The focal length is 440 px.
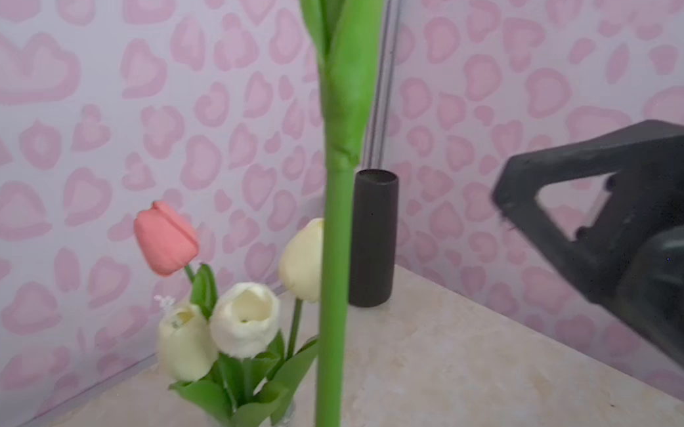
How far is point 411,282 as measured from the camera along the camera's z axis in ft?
2.817

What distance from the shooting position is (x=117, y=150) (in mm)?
520

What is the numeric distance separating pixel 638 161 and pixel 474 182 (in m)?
0.703

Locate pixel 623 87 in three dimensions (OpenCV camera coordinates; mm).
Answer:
(405, -169, 669)

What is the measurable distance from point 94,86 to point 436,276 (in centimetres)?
70.2

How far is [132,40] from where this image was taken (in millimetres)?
503

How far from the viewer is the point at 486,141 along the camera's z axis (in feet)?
2.648

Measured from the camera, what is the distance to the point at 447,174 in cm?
86.7

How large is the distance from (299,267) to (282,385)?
90 millimetres

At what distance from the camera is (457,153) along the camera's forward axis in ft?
2.769

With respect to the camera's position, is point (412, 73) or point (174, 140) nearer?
point (174, 140)

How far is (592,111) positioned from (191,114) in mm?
593

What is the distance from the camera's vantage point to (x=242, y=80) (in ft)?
2.094

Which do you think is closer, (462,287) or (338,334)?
(338,334)

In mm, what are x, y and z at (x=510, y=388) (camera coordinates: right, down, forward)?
(239, 236, 631)

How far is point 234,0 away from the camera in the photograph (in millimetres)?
596
